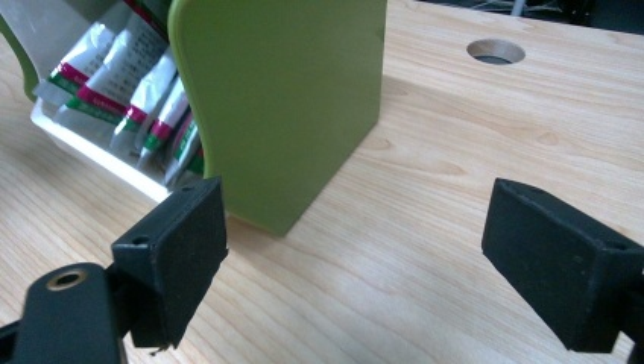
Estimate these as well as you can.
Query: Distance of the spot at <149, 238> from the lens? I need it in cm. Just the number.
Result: 6.1
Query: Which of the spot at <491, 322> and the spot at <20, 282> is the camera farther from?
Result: spot at <20, 282>
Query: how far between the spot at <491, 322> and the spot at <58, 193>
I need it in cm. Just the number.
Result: 26.7
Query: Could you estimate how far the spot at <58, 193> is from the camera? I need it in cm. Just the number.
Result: 21.9
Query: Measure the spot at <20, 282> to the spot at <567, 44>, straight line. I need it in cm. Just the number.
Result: 44.5
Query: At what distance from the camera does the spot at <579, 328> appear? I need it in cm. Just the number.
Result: 6.5
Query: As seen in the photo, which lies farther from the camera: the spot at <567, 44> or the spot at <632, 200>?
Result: spot at <567, 44>
